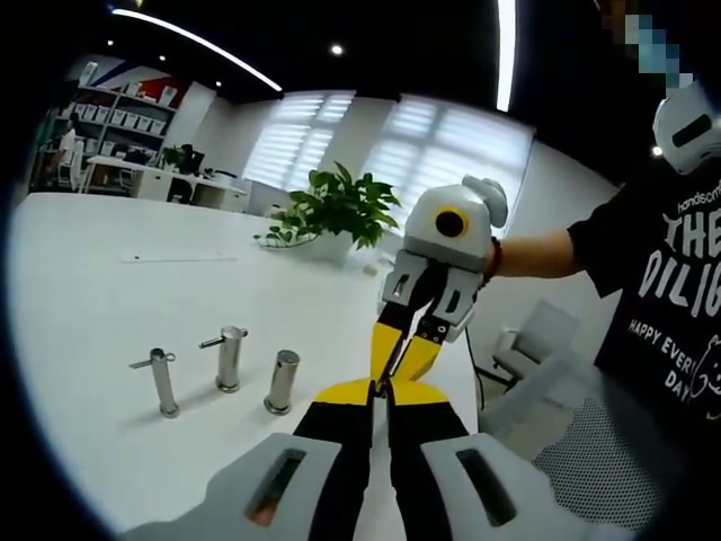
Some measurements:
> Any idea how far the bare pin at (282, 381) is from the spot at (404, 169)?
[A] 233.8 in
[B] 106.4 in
B
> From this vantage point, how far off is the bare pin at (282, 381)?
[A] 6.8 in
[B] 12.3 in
A
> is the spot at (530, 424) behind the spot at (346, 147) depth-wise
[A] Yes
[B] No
B
